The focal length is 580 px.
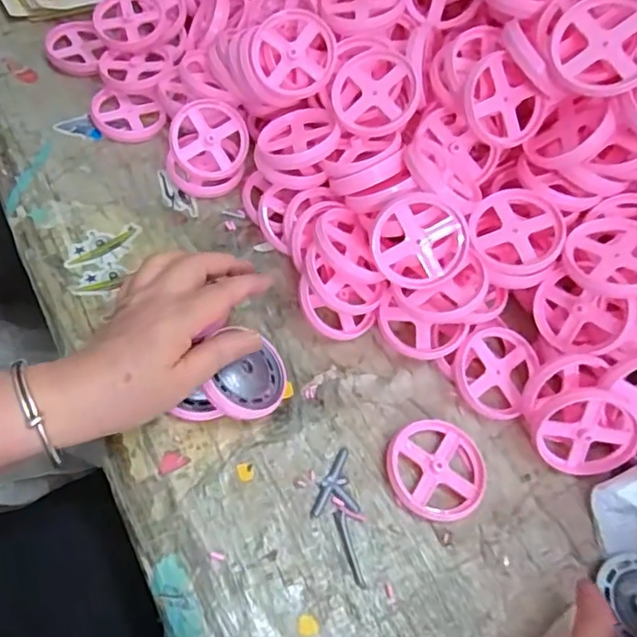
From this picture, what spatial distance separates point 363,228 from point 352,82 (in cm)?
12.0

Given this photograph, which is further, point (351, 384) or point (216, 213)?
point (216, 213)

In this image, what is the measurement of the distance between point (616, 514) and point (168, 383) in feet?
1.005

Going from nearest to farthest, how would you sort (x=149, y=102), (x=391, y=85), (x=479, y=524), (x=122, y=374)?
(x=122, y=374) < (x=479, y=524) < (x=391, y=85) < (x=149, y=102)

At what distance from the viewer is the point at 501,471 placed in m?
0.413

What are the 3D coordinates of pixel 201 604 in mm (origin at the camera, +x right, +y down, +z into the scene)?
(-68, 164, 337)

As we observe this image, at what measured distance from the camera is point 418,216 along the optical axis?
40.5 centimetres

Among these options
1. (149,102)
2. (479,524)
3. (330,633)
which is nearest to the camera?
(330,633)

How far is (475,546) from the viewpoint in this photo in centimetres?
38.7

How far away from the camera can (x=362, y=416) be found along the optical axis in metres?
0.414

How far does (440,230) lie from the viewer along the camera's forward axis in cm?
40.4

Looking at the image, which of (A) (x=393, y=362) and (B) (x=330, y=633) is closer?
(B) (x=330, y=633)

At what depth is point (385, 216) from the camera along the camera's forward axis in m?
0.400

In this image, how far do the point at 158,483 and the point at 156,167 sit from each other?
264 mm

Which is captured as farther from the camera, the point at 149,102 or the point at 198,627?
the point at 149,102

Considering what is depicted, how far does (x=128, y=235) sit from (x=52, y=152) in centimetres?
10.9

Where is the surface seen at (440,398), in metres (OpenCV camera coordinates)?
(0.088, 0.057, 0.433)

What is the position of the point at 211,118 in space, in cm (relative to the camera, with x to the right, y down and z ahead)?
(-9.2, -17.1, 48.6)

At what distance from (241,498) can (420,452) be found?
12.4 centimetres

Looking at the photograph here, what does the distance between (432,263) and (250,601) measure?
0.805 feet

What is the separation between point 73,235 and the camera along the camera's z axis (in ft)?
1.435

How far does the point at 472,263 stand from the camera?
0.419 meters

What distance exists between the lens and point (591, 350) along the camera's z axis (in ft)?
1.370
